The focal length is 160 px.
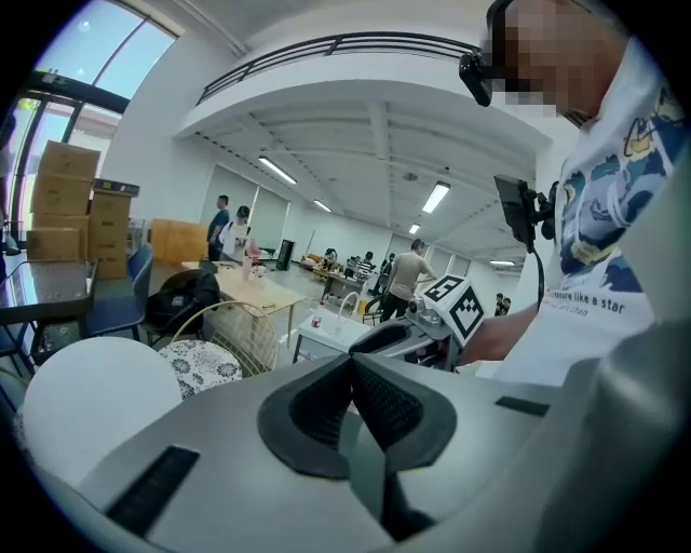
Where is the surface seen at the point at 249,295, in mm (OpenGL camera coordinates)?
(-932, -181, -1421)

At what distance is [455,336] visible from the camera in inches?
7.07

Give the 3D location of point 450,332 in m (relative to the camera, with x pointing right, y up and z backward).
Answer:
(0.131, -0.070, -0.181)

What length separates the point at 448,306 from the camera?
7.15 inches

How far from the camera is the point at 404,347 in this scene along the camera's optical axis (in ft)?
0.641

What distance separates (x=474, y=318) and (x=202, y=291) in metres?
1.235

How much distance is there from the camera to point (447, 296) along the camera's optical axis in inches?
7.79

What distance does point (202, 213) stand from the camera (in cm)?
330.9

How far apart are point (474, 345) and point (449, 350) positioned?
72 mm

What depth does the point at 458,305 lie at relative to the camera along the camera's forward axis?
0.601ft

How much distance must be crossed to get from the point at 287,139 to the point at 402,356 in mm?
3738

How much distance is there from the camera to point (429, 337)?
0.633 feet

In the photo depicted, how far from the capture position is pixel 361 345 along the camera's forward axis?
0.245 metres

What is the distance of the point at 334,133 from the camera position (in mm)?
2073

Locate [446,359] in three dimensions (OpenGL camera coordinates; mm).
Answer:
(139, -117, -196)

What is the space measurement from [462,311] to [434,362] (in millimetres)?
89
